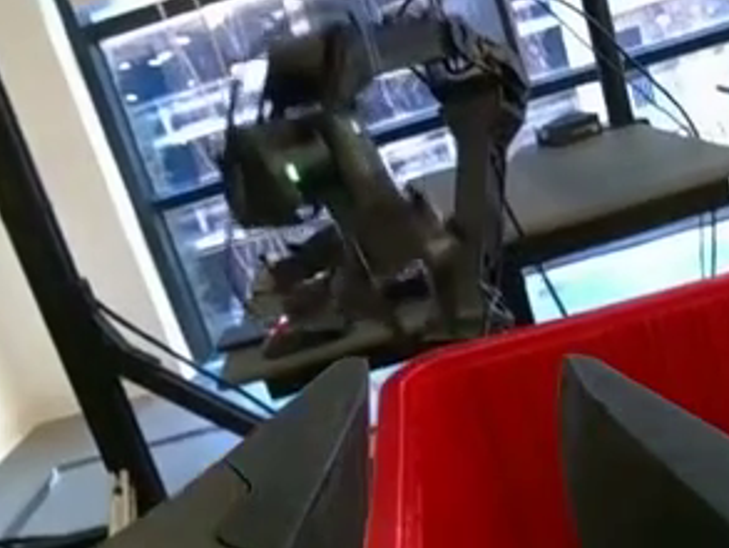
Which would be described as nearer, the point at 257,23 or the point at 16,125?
the point at 16,125

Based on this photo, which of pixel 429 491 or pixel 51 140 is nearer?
pixel 429 491

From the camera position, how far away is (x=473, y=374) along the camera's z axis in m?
0.56

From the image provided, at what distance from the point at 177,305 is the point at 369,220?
3.79 meters

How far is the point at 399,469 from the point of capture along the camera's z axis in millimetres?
442

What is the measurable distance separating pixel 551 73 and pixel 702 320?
3125mm

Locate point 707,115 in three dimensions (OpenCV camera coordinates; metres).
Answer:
(1.606, -0.738, 3.704)

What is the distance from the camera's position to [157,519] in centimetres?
6.4

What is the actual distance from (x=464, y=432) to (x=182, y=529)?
0.51 m

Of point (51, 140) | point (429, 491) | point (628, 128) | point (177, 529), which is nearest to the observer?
point (177, 529)

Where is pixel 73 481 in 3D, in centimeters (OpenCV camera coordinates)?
(-123.3, 88.2, 351.8)

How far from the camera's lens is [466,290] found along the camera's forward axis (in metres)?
0.76

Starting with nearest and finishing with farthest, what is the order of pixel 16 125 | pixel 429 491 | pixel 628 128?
1. pixel 429 491
2. pixel 16 125
3. pixel 628 128

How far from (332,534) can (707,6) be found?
4055 mm

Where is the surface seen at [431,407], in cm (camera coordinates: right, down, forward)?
(4.6, 8.9, 54.8)

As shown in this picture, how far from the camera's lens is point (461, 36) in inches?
30.59

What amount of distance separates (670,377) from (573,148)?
1.02 m

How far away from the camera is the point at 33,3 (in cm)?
357.7

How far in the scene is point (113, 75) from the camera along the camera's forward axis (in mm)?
3986

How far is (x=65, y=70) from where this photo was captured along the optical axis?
3.64 metres

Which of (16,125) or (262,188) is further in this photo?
(16,125)

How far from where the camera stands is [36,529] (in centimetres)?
320.8

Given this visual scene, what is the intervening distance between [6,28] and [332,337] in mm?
3127
